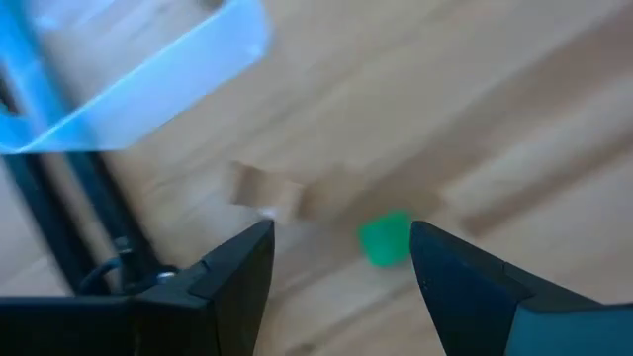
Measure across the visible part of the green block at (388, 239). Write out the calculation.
Actual span: about 3.4 cm
Edge pixels: (380, 218), (397, 263)
Apparent span = sqrt((397 - 380)^2 + (263 - 218)^2) = 48 px
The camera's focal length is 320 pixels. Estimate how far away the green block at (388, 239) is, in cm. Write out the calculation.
Distance = focal length * actual span / apparent span = 320 * 3.4 / 48 = 22.7 cm
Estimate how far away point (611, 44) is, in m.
0.215
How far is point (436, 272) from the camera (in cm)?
8.7
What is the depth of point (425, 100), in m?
0.236
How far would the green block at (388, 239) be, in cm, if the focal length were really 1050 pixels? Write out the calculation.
Distance = focal length * actual span / apparent span = 1050 * 3.4 / 48 = 74.4 cm
